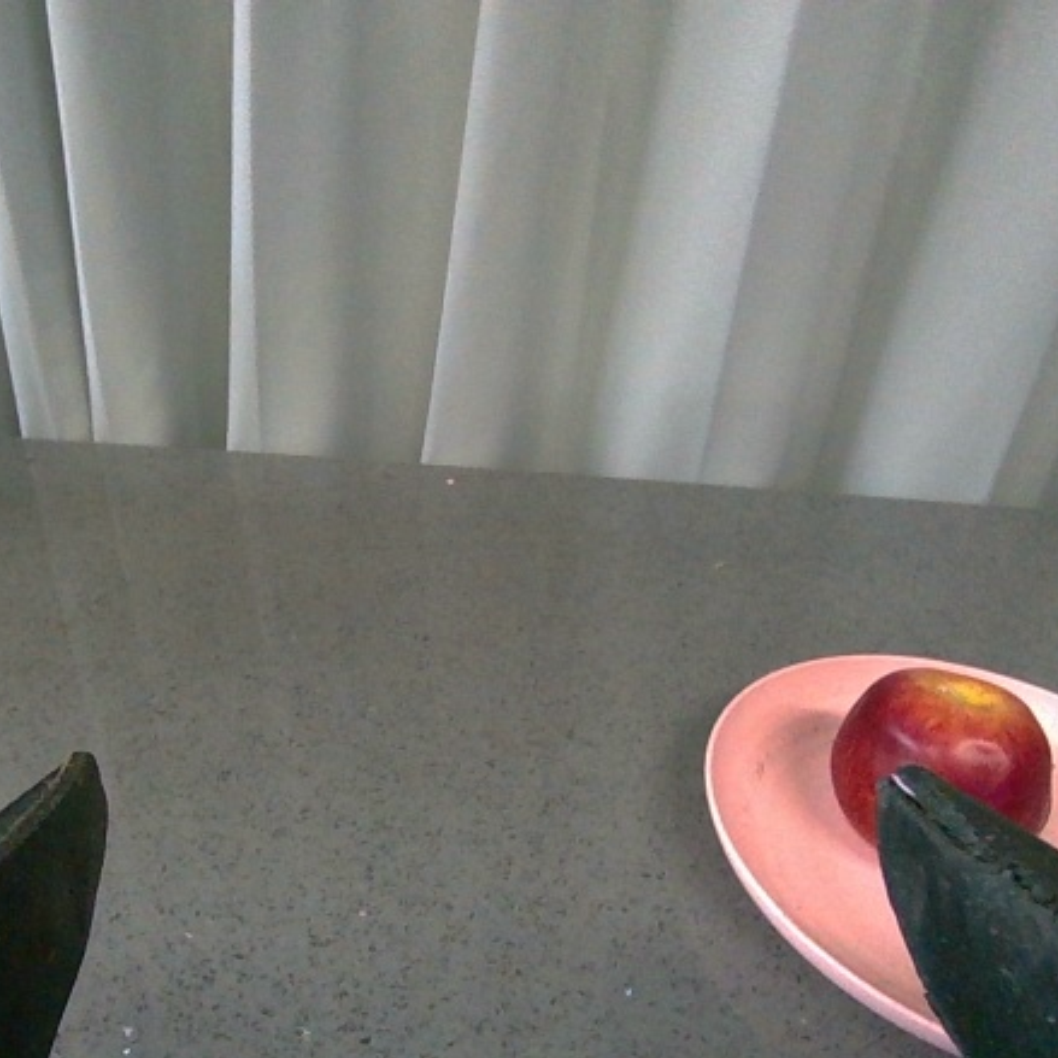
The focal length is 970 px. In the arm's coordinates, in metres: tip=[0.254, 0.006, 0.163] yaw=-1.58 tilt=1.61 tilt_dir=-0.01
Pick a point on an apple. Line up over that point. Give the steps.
Apple: at (955, 724)
Spot straight below the gripper: below the picture
Gap right in the picture ≈ 0.218 m
Gap up in the picture ≈ 0.231 m
Picture right, in the arm's axes = (cos(yaw), sin(yaw)) = (cos(-1.58), sin(-1.58)) = (-0.009, -1.000)
Picture up, in the arm's axes = (-sin(yaw), cos(yaw)) = (1.000, -0.009)
Move = gap right * picture right + gap up * picture up = 0.218 * (-0.009, -1.000) + 0.231 * (1.000, -0.009) = (0.229, -0.220) m
New position = tip + move = (0.254, 0.006) + (0.229, -0.220) = (0.483, -0.214) m
Length of the move = sqrt(0.229^2 + (-0.220)^2) = 0.318 m
Lined up already (within 0.02 m)? 0.318 >= 0.02, so no
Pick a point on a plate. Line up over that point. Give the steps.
Plate: at (806, 866)
Spot straight below the gripper: below the picture
Gap right in the picture ≈ 0.169 m
Gap up in the picture ≈ 0.221 m
Picture right, in the arm's axes = (cos(yaw), sin(yaw)) = (cos(-1.58), sin(-1.58)) = (-0.009, -1.000)
Picture up, in the arm's axes = (-sin(yaw), cos(yaw)) = (1.000, -0.009)
Move = gap right * picture right + gap up * picture up = 0.169 * (-0.009, -1.000) + 0.221 * (1.000, -0.009) = (0.219, -0.171) m
New position = tip + move = (0.254, 0.006) + (0.219, -0.171) = (0.473, -0.165) m
Length of the move = sqrt(0.219^2 + (-0.171)^2) = 0.278 m
Lined up already (within 0.02 m)? 0.278 >= 0.02, so no
